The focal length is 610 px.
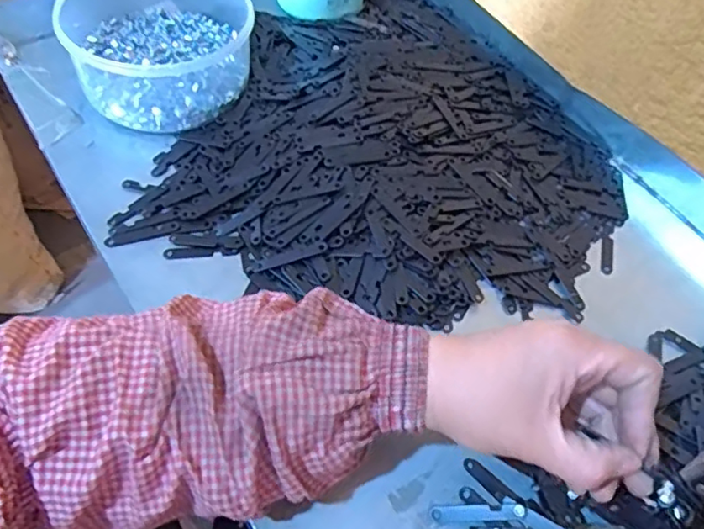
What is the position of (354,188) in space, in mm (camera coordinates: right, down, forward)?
(2, -56, 450)

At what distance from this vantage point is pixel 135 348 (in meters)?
0.306

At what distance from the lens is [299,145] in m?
0.477

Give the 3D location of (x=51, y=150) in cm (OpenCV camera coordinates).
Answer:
(-23.8, -9.0, 48.1)

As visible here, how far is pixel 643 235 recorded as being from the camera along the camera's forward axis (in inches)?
18.67

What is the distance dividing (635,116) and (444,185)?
1.057 meters

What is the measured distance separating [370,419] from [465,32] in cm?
43.2

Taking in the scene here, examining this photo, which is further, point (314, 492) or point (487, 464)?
point (487, 464)

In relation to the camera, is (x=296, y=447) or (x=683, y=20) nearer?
(x=296, y=447)

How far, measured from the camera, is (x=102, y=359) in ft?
0.977

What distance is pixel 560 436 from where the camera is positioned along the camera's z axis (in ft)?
0.931

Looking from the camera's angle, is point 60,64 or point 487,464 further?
point 60,64

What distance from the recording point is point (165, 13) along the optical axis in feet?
1.820

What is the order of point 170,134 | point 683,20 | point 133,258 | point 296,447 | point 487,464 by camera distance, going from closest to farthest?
point 296,447 → point 487,464 → point 133,258 → point 170,134 → point 683,20

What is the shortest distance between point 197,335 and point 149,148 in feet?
0.748

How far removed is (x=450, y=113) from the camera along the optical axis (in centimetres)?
51.1

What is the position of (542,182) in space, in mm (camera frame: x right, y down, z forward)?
(152, -65, 489)

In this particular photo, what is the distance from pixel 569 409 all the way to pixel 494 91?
315 mm

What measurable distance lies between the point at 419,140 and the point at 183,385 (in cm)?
28.2

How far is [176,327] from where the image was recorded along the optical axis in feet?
1.008

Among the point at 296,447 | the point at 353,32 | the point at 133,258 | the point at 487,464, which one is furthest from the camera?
the point at 353,32

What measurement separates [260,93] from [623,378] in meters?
0.369

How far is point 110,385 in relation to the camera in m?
0.293
